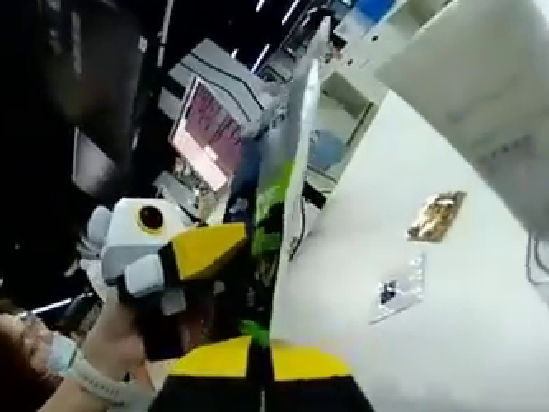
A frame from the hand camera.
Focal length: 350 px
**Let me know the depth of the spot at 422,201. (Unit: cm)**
~39.2 centimetres

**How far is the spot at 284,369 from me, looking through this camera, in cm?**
~8.8 centimetres

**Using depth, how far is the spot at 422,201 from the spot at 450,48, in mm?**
~340 millimetres

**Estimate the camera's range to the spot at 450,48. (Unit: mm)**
~80 millimetres

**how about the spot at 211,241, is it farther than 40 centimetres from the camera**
no

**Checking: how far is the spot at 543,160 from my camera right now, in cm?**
~8.1 centimetres

